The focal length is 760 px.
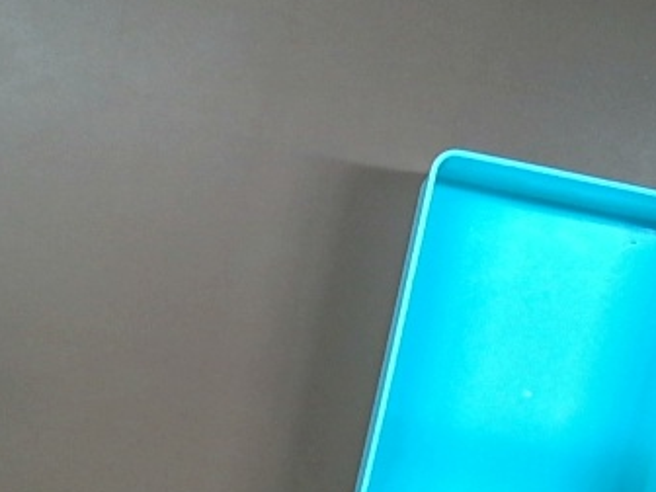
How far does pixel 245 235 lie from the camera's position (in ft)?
1.879

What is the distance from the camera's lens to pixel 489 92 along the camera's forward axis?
572 mm

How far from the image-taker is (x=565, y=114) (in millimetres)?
573

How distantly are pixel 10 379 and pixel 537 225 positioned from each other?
1.386 feet

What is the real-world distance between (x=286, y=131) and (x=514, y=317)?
0.728 feet

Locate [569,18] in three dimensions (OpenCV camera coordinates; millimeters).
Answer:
(175, -165, 570)

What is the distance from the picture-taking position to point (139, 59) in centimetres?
56.6

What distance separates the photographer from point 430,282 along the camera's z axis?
576 millimetres

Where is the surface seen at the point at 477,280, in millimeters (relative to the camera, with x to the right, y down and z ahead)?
(112, 27, 576)

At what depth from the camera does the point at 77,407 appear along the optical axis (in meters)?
0.576

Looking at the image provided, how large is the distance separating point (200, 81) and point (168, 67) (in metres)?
0.025

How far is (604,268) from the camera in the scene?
0.577 meters

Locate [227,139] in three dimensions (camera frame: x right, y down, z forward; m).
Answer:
(-0.076, -0.079, 0.570)

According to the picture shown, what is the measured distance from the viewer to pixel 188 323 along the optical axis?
0.575 m

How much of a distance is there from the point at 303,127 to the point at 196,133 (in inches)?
3.16

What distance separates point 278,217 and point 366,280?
81mm

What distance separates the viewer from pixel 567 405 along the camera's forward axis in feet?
1.904

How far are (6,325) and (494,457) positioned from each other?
0.393 m
